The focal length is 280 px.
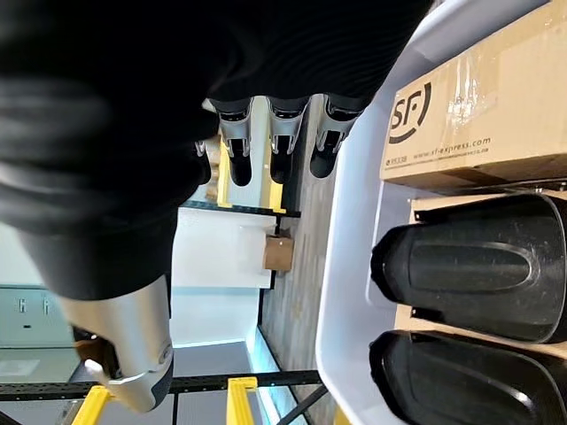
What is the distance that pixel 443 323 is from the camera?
336 mm

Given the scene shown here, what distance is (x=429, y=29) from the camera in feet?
1.078

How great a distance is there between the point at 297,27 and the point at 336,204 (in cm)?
41.7

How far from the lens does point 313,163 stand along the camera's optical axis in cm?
16.3

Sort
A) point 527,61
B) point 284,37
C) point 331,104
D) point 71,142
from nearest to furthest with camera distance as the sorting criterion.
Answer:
1. point 71,142
2. point 284,37
3. point 331,104
4. point 527,61

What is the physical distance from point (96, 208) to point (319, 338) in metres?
0.503

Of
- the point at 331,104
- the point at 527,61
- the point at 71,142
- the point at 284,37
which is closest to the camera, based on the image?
the point at 71,142

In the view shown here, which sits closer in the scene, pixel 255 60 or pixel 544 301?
pixel 255 60

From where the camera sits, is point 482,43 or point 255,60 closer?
point 255,60

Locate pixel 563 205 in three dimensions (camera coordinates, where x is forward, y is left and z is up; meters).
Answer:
(0.237, -0.253, 0.017)

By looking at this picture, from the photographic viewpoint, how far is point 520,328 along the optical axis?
252 millimetres

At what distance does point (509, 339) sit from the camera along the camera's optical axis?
0.265 meters

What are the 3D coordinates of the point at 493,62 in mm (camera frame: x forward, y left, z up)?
(263, -212, 155)

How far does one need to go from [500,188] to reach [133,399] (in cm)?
41.2

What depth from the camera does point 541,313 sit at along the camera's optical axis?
0.236 meters

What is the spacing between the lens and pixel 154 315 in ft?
0.220

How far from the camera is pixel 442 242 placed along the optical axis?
0.341m

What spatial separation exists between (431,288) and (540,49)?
25.6 centimetres

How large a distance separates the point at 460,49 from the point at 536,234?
0.234 meters

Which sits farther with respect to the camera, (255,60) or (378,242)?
(378,242)

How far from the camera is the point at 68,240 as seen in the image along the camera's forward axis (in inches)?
1.94

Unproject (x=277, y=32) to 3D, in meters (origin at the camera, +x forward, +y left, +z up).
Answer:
(0.063, -0.002, 0.043)

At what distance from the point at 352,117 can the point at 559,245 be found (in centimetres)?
24.3
